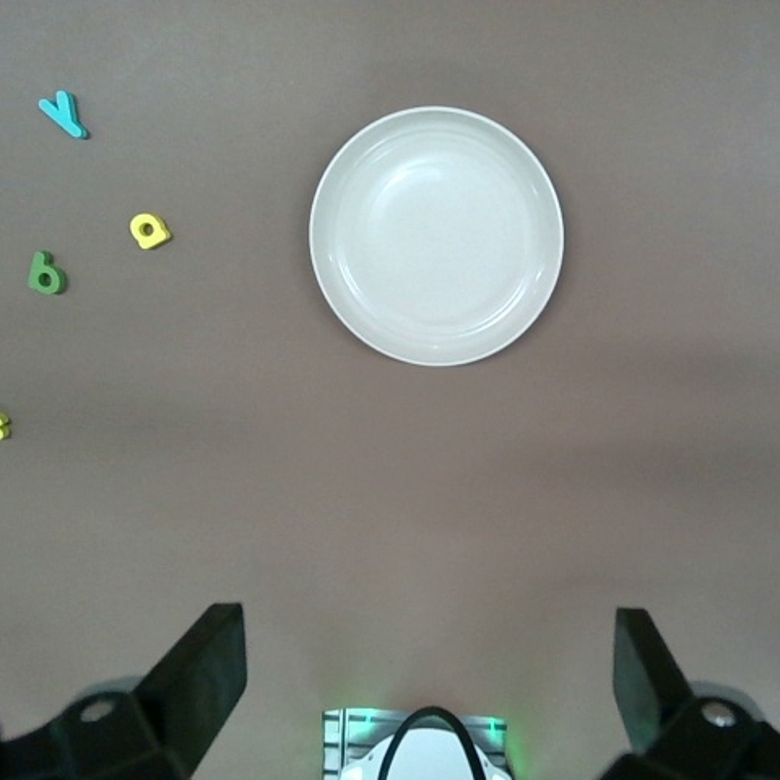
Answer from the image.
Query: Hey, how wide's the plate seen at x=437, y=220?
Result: Just about 19.8 cm.
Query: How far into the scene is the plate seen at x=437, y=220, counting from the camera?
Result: It's about 50.5 cm away.
